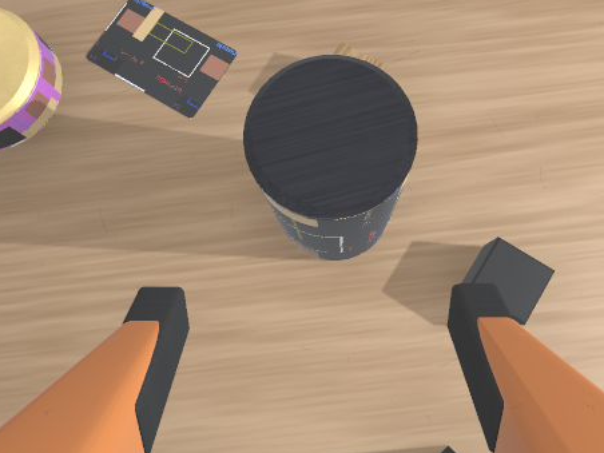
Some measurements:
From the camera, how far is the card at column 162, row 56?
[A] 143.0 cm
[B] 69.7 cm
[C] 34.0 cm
C
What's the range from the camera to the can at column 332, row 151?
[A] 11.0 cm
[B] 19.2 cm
B
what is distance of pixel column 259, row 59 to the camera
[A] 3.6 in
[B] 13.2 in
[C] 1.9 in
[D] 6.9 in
B
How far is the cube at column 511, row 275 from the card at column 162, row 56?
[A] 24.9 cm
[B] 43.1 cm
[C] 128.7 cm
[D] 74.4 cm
A
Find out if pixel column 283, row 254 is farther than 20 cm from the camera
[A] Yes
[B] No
A
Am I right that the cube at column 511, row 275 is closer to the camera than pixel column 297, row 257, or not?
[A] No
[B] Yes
B
